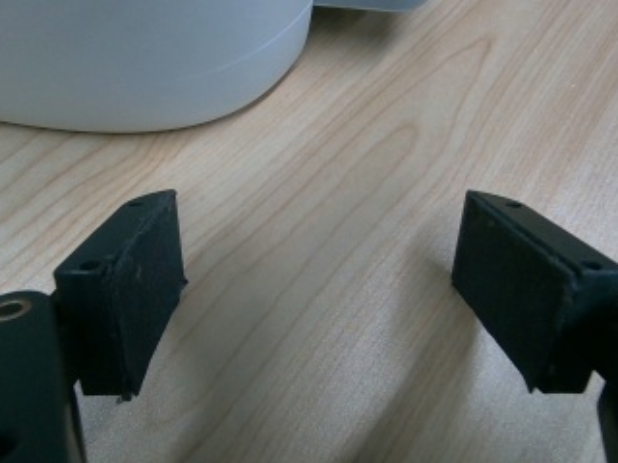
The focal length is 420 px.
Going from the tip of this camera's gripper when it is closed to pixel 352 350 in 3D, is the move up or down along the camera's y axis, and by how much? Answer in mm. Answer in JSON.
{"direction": "down", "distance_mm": 32}

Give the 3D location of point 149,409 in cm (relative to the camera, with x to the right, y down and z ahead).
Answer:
(-3.5, 3.9, 9.0)

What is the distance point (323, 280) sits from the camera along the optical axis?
105mm

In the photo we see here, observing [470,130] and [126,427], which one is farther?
[470,130]

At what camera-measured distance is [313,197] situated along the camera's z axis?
11.5cm

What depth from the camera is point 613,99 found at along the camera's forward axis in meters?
0.136

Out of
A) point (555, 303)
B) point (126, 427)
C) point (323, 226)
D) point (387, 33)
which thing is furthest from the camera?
point (387, 33)

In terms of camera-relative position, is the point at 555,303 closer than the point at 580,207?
Yes

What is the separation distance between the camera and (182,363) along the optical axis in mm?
95

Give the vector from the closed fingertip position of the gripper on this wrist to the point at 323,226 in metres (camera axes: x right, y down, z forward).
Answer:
(0.004, 0.003, 0.004)

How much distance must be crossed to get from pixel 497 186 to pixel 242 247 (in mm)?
73

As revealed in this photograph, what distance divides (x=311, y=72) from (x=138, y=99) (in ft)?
0.182

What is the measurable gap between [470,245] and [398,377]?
0.034 metres

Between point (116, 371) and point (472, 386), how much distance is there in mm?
75

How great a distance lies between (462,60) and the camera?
0.140 m

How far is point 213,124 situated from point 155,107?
0.019 m

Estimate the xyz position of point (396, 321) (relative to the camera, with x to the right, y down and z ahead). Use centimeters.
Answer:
(2.1, 2.2, 10.2)

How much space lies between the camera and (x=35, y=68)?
0.099 meters

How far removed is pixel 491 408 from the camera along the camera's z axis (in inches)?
3.71

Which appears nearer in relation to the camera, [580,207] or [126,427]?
[126,427]

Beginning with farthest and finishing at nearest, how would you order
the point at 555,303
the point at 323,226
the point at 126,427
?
the point at 323,226 > the point at 126,427 > the point at 555,303

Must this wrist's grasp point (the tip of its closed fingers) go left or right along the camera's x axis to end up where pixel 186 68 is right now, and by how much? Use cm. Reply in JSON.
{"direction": "left", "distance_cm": 3.1}

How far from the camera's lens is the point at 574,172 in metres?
0.123

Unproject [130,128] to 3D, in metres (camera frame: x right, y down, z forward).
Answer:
(-0.050, -0.029, 0.116)

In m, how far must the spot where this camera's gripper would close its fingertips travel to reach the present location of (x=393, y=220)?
0.023

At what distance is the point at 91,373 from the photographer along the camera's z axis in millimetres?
67

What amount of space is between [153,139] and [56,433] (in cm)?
9.3
